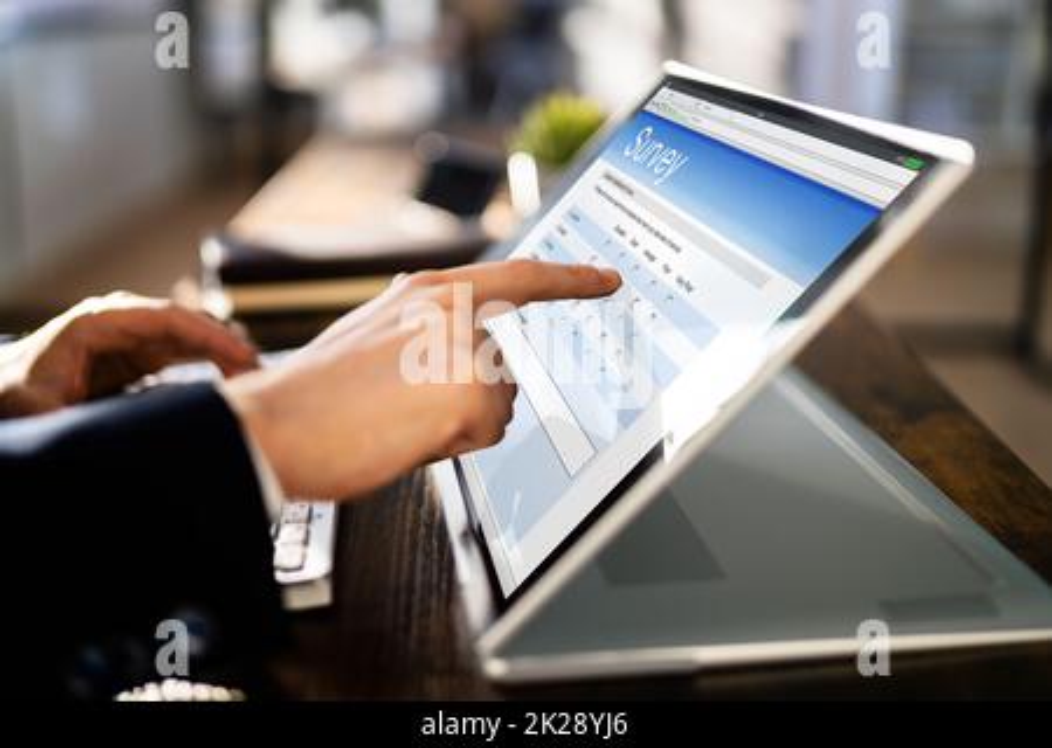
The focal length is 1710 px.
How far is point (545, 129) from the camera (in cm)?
202.7
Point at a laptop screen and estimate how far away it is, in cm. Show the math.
Position in the image: (676, 300)
Edge pixels: (485, 538), (807, 118)
Span in the image = sqrt((807 - 485)**2 + (538 - 118)**2) = 529 px
Physical span ~ 25.0 cm
Distance from the camera = focal length * physical span / span in the image = 1710 * 25.0 / 529 = 80.8 cm
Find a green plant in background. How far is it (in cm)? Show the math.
Position in the image: (557, 129)
Edge pixels: (515, 150), (597, 106)
Span in the image = sqrt((597 - 515)**2 + (150 - 106)**2) = 93 px
Physical span ~ 11.1 cm
Distance from the camera = focal length * physical span / span in the image = 1710 * 11.1 / 93 = 204.1 cm
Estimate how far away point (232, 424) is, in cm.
71.1
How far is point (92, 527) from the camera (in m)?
0.695
